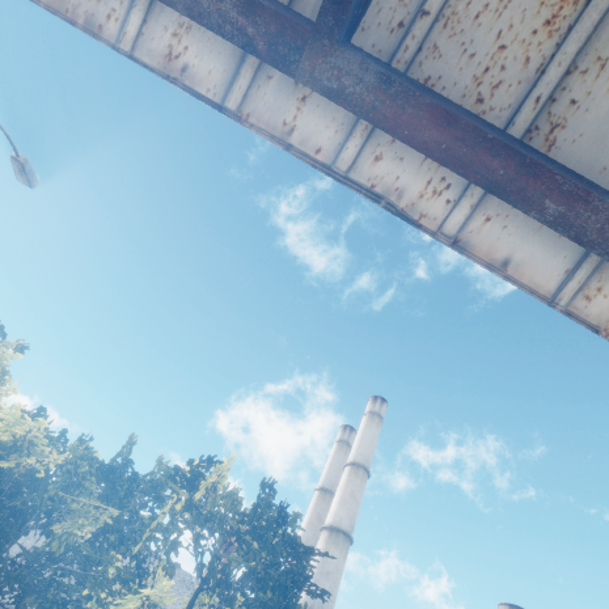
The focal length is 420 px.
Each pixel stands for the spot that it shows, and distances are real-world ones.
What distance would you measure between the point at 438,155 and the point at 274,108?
1.37 feet

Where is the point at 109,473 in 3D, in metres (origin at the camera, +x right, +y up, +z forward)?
(-5.60, -4.84, 11.52)

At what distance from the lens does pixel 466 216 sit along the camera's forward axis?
1.06 metres

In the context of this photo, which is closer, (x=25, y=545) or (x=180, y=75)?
(x=180, y=75)

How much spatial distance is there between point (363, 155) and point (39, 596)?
630 inches

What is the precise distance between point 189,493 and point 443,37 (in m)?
15.3

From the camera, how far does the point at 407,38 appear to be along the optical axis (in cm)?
101

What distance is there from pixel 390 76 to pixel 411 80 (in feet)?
0.23

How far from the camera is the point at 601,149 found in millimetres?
1010

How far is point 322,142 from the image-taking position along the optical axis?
1066mm

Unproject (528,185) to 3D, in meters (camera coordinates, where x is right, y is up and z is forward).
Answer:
(0.48, 0.26, 0.95)

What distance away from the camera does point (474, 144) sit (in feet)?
3.08

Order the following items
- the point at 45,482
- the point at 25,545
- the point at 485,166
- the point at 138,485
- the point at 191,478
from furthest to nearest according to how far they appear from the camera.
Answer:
the point at 25,545
the point at 191,478
the point at 138,485
the point at 45,482
the point at 485,166

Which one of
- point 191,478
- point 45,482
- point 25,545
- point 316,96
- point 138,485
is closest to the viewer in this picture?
point 316,96

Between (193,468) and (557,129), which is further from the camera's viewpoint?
(193,468)

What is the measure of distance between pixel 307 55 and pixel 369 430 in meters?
42.0

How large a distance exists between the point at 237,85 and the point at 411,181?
1.63ft

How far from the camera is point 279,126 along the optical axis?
1.07m

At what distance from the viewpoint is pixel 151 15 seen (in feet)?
3.48

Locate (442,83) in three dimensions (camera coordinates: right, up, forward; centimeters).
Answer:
(32, 52, 102)

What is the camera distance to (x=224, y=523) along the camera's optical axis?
12.7 m

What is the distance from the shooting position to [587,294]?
1061 millimetres

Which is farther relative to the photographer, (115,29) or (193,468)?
(193,468)
